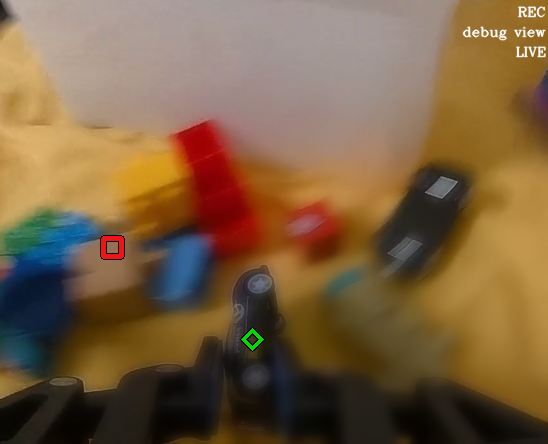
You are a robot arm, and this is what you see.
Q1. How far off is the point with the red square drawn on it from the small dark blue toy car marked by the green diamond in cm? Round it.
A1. 10 cm

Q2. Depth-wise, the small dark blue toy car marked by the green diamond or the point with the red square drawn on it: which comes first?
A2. The small dark blue toy car marked by the green diamond

